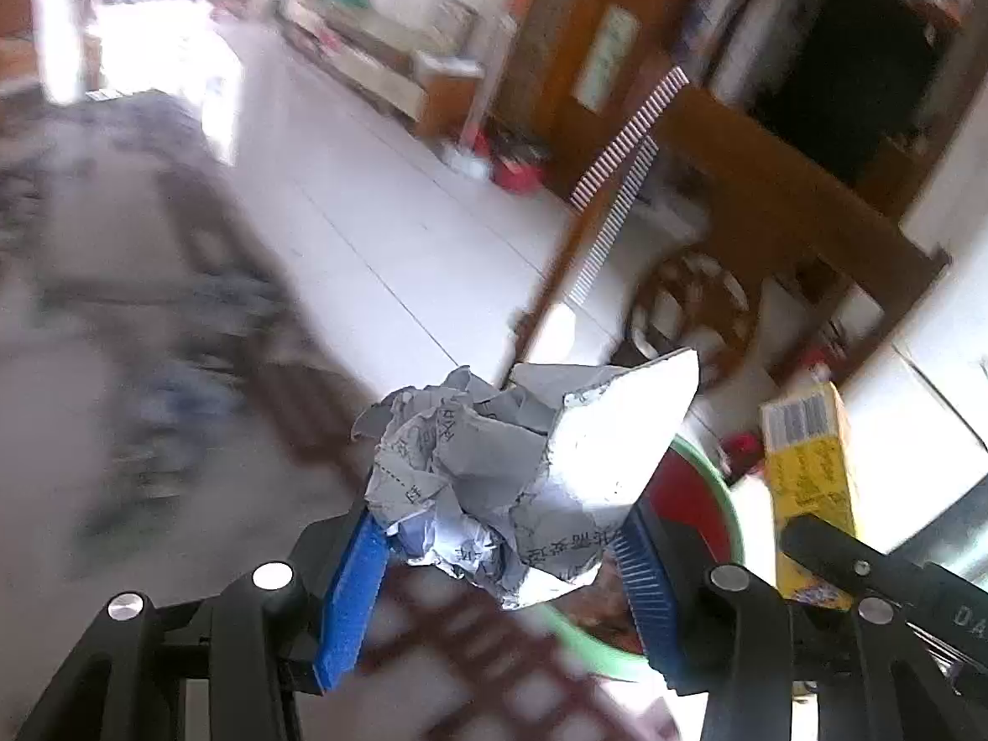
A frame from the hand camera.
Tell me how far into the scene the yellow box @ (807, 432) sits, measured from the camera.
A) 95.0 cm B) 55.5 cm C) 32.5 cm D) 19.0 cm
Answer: D)
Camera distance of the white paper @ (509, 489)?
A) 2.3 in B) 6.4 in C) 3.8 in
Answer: C)
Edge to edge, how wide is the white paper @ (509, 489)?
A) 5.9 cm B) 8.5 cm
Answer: A)
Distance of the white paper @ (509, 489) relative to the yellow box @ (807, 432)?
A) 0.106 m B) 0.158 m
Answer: B)
